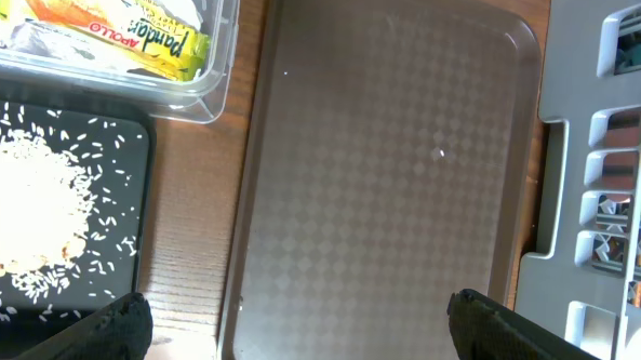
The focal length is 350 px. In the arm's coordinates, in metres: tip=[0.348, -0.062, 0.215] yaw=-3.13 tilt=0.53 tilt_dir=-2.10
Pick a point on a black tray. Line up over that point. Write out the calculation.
Black tray: pixel (127, 282)
Going straight down, the gripper lands at: (223, 220)
Offset right in the picture ≈ -0.079 m
Offset up in the picture ≈ -0.050 m
Picture right, in the arm's axes = (cos(yaw), sin(yaw)) = (cos(-3.13), sin(-3.13)) = (-1.000, -0.012)
Picture up, in the arm's axes = (-sin(yaw), cos(yaw)) = (0.012, -1.000)
Move = offset right · picture right + offset up · picture up = -0.079 · (-1.000, -0.012) + (-0.050) · (0.012, -1.000) = (0.078, 0.051) m
Target = tip + move = (0.348, -0.062) + (0.078, 0.051) = (0.426, -0.011) m
Length of the move = √(0.078² + 0.051²) = 0.093 m
Lined up to begin with (within 0.02 m)? 0.093 ≥ 0.02, so no
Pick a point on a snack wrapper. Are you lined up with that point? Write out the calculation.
Snack wrapper: pixel (111, 22)
Going straight down, the gripper lands at: (223, 220)
Offset right in the picture ≈ -0.086 m
Offset up in the picture ≈ 0.149 m
Picture right, in the arm's axes = (cos(yaw), sin(yaw)) = (cos(-3.13), sin(-3.13)) = (-1.000, -0.012)
Picture up, in the arm's axes = (-sin(yaw), cos(yaw)) = (0.012, -1.000)
Move = offset right · picture right + offset up · picture up = -0.086 · (-1.000, -0.012) + 0.149 · (0.012, -1.000) = (0.088, -0.148) m
Target = tip + move = (0.348, -0.062) + (0.088, -0.148) = (0.436, -0.210) m
Length of the move = √(0.088² + (-0.148)²) = 0.172 m
Lined up (within 0.02 m)? 0.172 ≥ 0.02, so no
